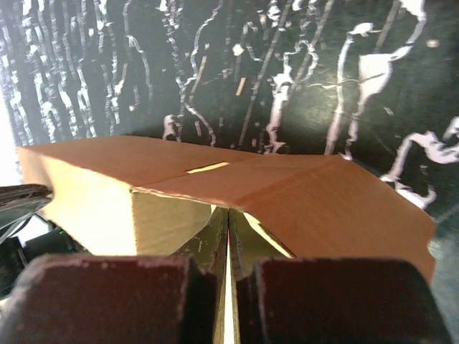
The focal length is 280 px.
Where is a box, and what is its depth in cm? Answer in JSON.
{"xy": [133, 195], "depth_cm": 11.7}
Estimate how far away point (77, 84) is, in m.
0.326
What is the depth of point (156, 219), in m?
0.126
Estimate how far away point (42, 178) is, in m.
0.198
